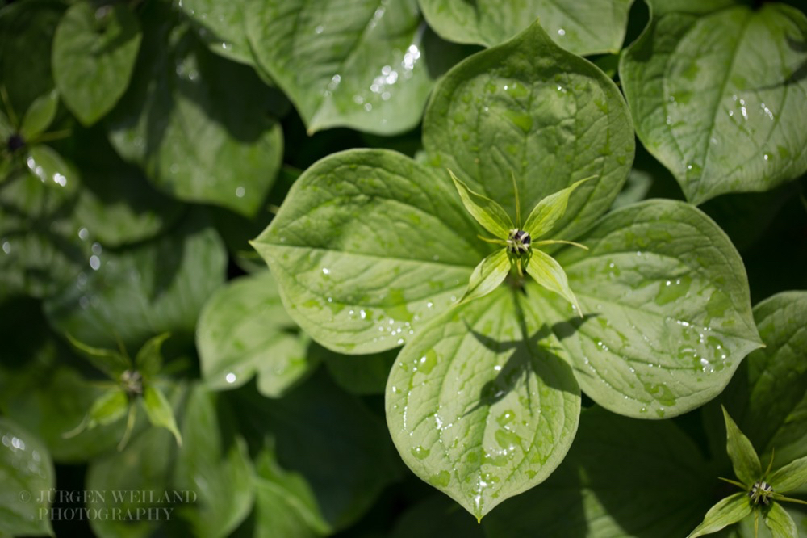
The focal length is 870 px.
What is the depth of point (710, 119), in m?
0.298
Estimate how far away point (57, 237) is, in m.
0.370
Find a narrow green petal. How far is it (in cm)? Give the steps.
Pixel: (741, 453)
Edge pixels: (723, 407), (753, 482)
Size in the image = sqrt((753 - 723)^2 + (482 - 407)^2) = 81 px
Actual size ≈ 2.6 cm
Depth = focal length * actual size / size in the image = 870 * 2.6 / 81 = 27.9 cm
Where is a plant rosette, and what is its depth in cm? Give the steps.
Pixel: (520, 330)
Edge pixels: (290, 193), (742, 359)
Size in the image = sqrt((742 - 290)^2 + (359 - 193)^2) = 482 px
Actual size ≈ 15.7 cm
Depth = focal length * actual size / size in the image = 870 * 15.7 / 482 = 28.3 cm
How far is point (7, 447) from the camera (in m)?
0.372
